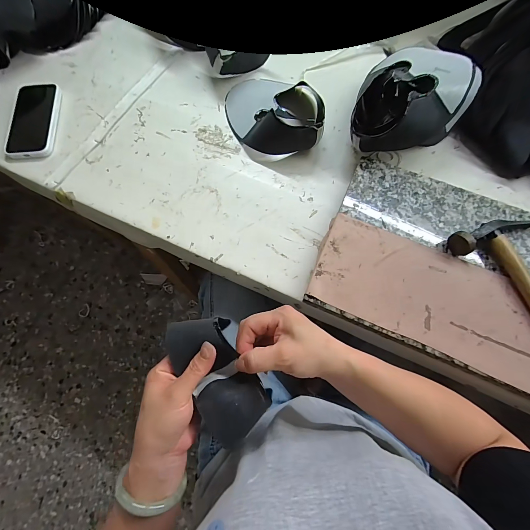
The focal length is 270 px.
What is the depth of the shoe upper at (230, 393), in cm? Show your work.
Edges: (171, 323), (240, 443)
Physical span across the view ≈ 14.7 cm
Span in the image = √((240 − 171)² + (443 − 323)²) = 138 px
Depth = focal length × physical span / span in the image = 270 × 14.7 / 138 = 28.8 cm
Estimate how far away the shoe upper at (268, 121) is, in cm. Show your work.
Edges: (226, 118), (324, 118)
Physical span across the view ≈ 18.0 cm
Span in the image = 324 − 226 = 98 px
Depth = focal length × physical span / span in the image = 270 × 18.0 / 98 = 49.6 cm
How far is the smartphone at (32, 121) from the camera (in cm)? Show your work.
Edges: (39, 84), (27, 158)
Physical span across the view ≈ 14.3 cm
Span in the image = √((39 − 27)² + (158 − 84)²) = 75 px
Depth = focal length × physical span / span in the image = 270 × 14.3 / 75 = 51.5 cm
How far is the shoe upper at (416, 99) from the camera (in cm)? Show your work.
Edges: (357, 95), (476, 94)
Physical span across the view ≈ 20.4 cm
Span in the image = √((476 − 357)² + (95 − 94)²) = 119 px
Depth = focal length × physical span / span in the image = 270 × 20.4 / 119 = 46.3 cm
